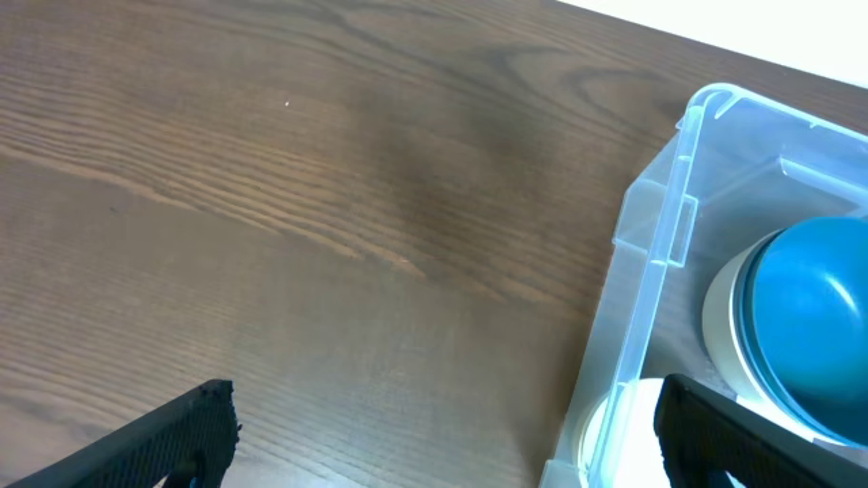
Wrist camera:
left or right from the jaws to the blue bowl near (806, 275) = Right.
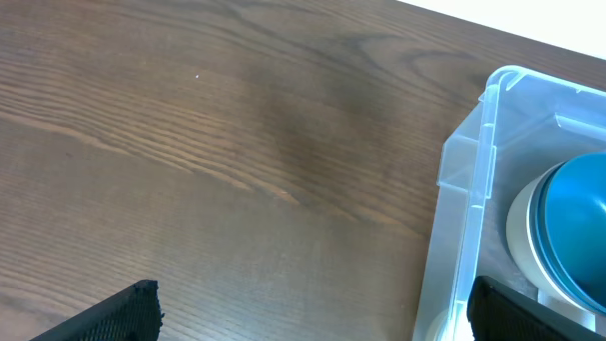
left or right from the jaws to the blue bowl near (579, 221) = Right.
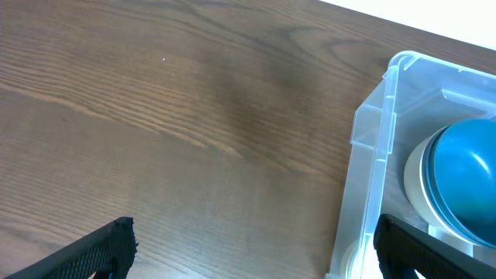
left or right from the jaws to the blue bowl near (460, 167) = Right.
